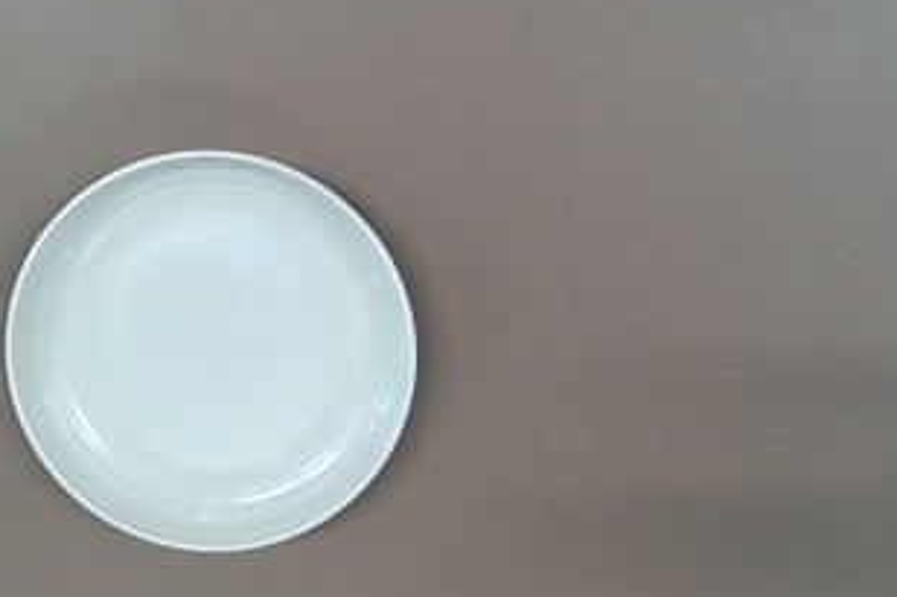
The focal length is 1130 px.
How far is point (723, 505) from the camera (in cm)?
57.5
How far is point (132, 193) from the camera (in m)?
0.539
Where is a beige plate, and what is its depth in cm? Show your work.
Position in the image: (211, 350)
Edges: (4, 352), (417, 352)
Apparent size = 417 - 4 = 413 px
Real size ≈ 20.0 cm
Depth = focal length · real size / apparent size = 1130 · 20.0 / 413 = 54.7 cm
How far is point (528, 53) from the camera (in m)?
0.541
